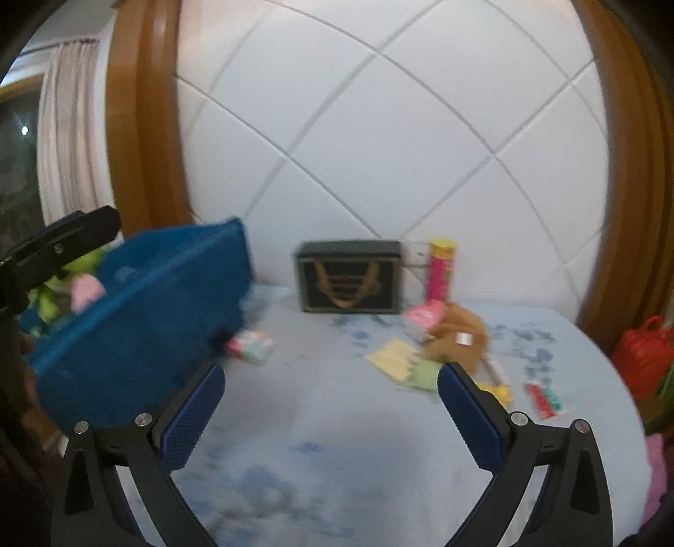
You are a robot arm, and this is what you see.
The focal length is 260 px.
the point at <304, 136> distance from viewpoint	0.668 m
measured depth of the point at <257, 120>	0.674 m
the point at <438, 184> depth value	0.630 m
